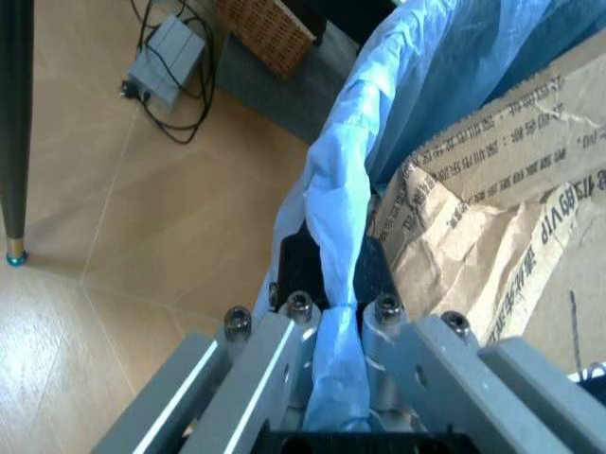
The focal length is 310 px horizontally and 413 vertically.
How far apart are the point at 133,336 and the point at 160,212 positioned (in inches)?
9.98

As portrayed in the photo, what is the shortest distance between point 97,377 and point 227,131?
64.0 cm

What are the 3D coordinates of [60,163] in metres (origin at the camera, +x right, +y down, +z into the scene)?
(-0.591, -0.121, 0.750)

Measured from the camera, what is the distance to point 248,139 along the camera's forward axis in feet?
3.48

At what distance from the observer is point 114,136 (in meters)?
0.83

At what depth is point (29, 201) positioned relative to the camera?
696 mm

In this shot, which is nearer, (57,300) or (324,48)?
(57,300)

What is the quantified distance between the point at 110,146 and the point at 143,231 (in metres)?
0.20

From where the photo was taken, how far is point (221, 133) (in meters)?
1.01

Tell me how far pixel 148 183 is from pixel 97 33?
0.38 meters

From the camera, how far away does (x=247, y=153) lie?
41.20 inches

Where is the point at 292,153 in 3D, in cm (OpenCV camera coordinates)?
(-3.0, -21.0, 114.9)

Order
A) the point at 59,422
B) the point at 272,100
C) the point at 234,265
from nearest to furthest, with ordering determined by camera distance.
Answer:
the point at 59,422 → the point at 234,265 → the point at 272,100

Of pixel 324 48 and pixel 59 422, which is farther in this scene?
pixel 324 48

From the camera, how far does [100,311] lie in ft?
2.31

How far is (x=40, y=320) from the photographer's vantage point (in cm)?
64.7

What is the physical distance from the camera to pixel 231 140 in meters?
1.03
